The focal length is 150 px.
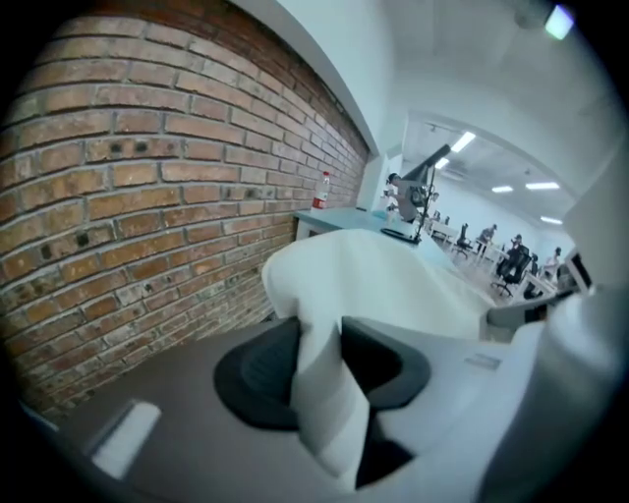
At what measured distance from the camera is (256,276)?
0.67 m

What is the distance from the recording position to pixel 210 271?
454 millimetres

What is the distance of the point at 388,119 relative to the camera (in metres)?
1.29

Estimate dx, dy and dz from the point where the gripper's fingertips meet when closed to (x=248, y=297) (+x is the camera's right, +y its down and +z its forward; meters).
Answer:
(-0.340, 0.203, 0.560)

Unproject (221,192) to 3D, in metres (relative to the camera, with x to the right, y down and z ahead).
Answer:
(-0.291, -0.164, 0.399)

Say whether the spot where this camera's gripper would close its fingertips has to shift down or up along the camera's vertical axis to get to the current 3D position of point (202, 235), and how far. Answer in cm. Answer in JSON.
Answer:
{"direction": "up", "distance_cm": 8.4}

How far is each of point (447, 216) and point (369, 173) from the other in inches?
231.98

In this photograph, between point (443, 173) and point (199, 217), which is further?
point (443, 173)

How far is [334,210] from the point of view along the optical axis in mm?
1044

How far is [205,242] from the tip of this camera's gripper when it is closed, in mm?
468

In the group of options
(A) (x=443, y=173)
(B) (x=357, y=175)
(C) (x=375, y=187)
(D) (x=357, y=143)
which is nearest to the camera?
(D) (x=357, y=143)

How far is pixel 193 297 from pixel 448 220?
7497 mm

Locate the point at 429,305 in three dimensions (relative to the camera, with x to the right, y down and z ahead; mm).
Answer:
(134, 71, 142)

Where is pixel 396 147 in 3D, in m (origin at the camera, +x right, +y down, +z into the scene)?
(0.949, -1.144, 1.428)

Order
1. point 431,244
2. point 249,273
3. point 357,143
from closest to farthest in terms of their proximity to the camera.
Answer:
point 249,273
point 431,244
point 357,143

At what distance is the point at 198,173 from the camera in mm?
315

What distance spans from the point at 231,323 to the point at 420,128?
5.20 meters

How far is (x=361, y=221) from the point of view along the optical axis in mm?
880

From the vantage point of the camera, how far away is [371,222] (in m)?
0.93

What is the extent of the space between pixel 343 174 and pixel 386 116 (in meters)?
1.10

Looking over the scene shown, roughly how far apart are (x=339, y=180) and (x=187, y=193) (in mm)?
1033

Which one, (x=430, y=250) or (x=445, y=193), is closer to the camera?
(x=430, y=250)

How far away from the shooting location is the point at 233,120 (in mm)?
324

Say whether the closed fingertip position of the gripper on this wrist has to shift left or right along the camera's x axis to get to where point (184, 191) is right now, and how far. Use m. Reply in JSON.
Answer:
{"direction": "left", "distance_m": 0.353}

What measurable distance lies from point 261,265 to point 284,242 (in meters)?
0.17

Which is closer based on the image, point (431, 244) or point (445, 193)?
point (431, 244)

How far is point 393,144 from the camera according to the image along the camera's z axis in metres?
1.37
